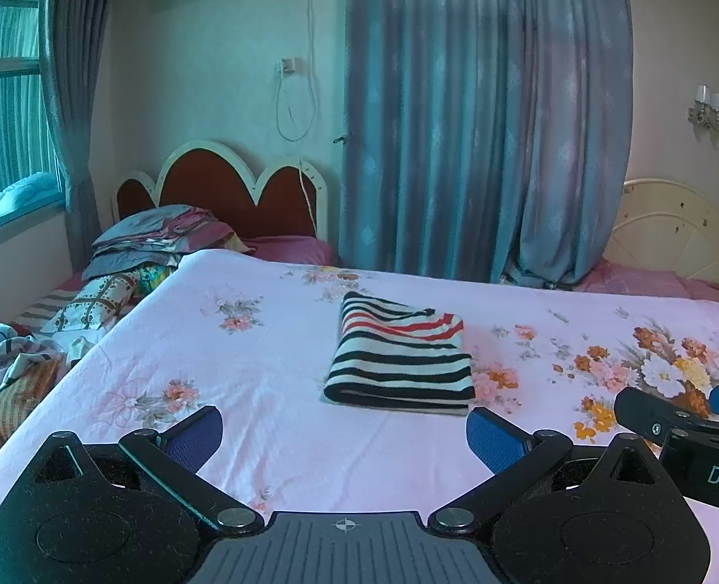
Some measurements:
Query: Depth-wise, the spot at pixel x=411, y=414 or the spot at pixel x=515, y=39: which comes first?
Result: spot at pixel x=411, y=414
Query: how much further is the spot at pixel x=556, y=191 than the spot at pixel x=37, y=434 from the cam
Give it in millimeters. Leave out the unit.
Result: 1234
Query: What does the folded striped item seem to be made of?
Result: Fabric
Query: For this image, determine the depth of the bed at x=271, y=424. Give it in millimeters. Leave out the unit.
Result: 485
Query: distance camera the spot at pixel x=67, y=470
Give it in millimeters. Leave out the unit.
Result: 68
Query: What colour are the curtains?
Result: Blue-grey
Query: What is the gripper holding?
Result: Nothing
